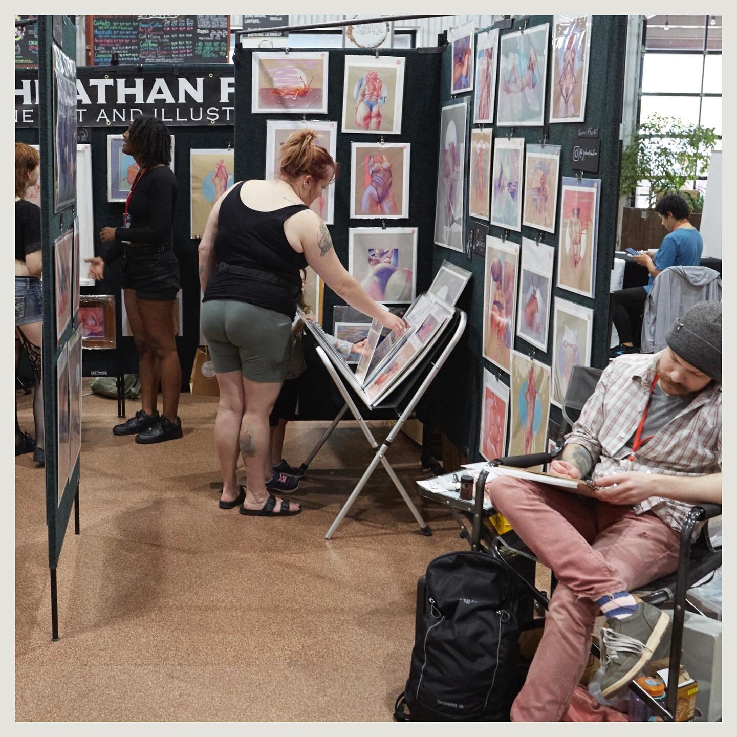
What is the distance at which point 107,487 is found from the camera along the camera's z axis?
4.41 meters

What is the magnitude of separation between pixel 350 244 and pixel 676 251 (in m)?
2.09

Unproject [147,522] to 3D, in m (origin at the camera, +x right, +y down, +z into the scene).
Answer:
(-0.97, 0.68, 3.99)

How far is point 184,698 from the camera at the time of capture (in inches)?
103

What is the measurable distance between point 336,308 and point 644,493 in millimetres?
2578

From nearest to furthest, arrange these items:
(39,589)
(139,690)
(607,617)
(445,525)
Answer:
(607,617)
(139,690)
(39,589)
(445,525)

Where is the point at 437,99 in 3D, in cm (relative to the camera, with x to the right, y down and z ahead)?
(34, -133, 448)

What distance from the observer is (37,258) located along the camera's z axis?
4062 millimetres

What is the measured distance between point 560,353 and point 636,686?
3.97 ft

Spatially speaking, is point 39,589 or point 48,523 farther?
point 39,589

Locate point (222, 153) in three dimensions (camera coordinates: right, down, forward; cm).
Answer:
(-88, -130, 550)

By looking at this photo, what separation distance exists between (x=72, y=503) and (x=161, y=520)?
0.60 metres

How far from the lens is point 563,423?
9.82 ft

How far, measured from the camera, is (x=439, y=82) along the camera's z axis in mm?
4457

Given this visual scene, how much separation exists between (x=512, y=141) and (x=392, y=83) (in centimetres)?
111

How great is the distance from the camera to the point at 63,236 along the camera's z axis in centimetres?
286

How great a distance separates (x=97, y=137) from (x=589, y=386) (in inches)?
151

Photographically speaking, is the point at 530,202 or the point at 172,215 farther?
the point at 172,215

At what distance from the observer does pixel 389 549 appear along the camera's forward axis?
376 centimetres

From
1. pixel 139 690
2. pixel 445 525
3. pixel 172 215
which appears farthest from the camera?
pixel 172 215

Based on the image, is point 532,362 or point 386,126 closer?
point 532,362

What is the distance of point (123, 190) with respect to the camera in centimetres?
552

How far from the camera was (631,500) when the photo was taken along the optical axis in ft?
7.63
